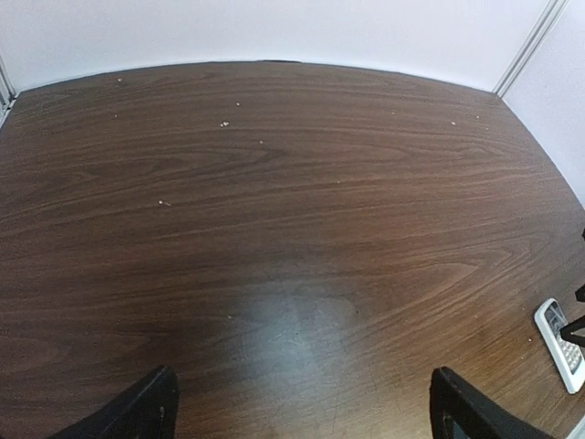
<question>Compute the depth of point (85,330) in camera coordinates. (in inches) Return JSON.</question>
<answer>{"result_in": 8.3}</answer>
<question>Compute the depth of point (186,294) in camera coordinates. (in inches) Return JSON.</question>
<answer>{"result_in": 9.9}</answer>
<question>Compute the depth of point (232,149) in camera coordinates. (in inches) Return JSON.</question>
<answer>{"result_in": 13.9}</answer>
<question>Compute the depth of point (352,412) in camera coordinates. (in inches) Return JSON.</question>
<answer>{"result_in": 8.8}</answer>
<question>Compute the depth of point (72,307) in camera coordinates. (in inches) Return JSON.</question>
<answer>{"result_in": 8.5}</answer>
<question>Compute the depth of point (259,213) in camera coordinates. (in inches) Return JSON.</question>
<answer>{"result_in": 12.3}</answer>
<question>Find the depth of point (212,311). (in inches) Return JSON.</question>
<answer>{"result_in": 9.8}</answer>
